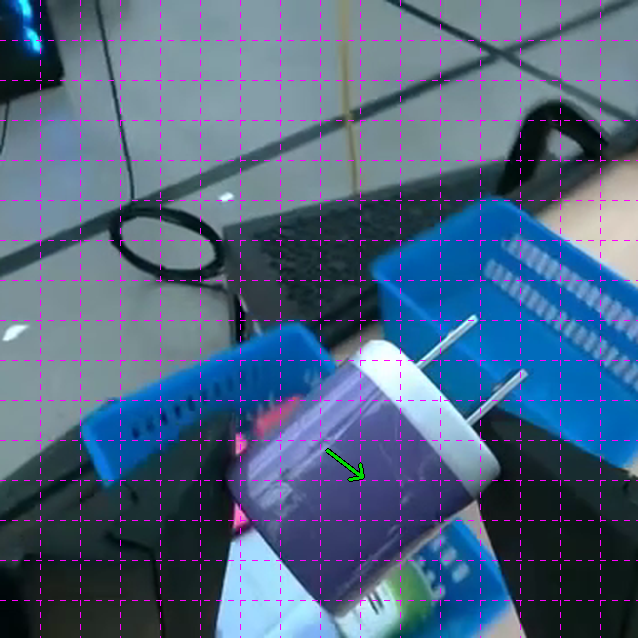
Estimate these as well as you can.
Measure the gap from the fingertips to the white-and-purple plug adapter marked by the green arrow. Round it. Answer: 3 cm
